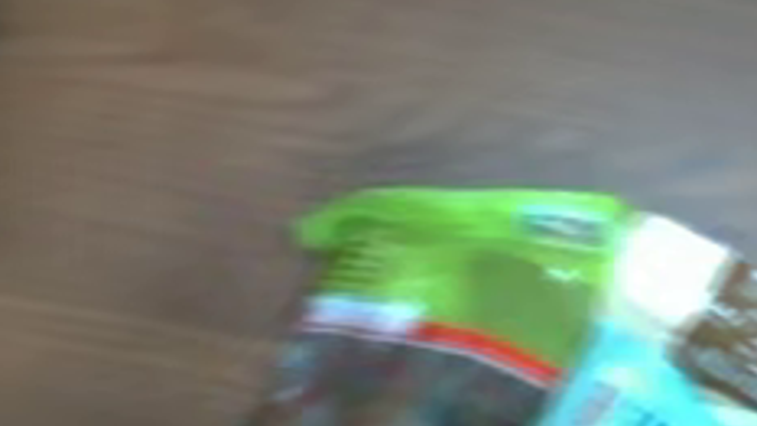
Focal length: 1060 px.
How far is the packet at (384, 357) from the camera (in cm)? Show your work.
Real span: about 10.7 cm
Endpoints: (297, 328), (537, 410)
Span in pixels = sqrt((537 - 297)^2 + (410 - 328)^2) = 254 px
Depth = focal length * real span / span in pixels = 1060 * 10.7 / 254 = 44.7 cm
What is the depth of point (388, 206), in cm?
44.7
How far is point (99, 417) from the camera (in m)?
0.463
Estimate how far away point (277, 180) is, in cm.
49.1
